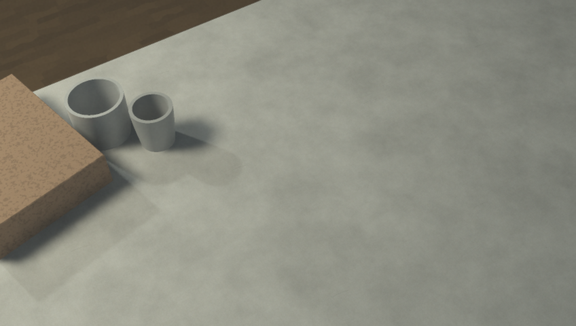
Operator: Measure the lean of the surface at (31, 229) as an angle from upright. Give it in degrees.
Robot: 0
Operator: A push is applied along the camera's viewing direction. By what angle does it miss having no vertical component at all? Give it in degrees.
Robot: 51
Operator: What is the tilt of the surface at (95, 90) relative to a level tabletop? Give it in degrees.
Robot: 89
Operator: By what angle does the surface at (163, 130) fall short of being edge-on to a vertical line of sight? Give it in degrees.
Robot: 4
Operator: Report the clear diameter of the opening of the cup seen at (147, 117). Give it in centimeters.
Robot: 4.1
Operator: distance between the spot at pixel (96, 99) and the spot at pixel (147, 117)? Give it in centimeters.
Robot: 6.8
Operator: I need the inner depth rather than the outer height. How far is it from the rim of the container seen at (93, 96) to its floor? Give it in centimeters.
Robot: 5.3
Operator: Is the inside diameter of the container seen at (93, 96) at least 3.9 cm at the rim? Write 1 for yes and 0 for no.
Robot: 1
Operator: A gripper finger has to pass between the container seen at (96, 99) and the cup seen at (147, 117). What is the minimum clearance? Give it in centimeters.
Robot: 0.9
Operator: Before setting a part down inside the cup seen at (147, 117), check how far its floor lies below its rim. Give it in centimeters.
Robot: 4.7
